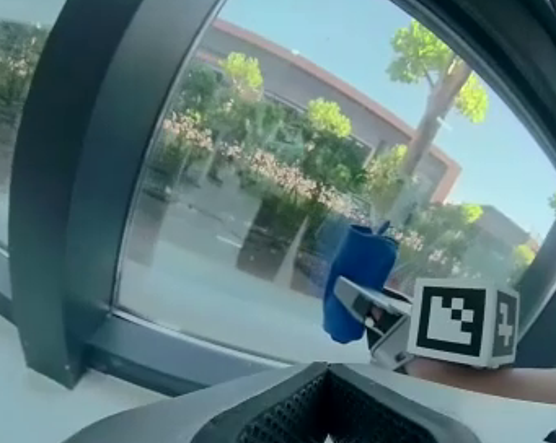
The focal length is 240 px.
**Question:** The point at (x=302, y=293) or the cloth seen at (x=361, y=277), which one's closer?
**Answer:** the cloth seen at (x=361, y=277)

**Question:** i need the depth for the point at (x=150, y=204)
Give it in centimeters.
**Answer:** 31.9 cm

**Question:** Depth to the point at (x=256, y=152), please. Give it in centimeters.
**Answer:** 31.3 cm

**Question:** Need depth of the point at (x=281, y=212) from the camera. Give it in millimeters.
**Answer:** 336 mm

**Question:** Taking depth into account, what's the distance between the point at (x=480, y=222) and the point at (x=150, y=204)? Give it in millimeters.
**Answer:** 531 mm

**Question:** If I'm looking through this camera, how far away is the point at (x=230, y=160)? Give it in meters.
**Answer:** 0.315 m

